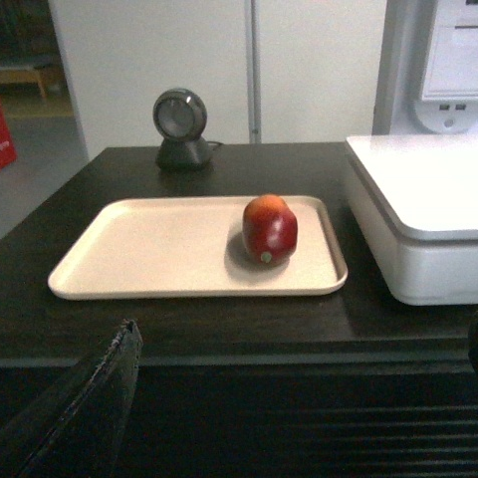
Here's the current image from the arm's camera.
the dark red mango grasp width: 57 mm
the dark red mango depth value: 406 mm
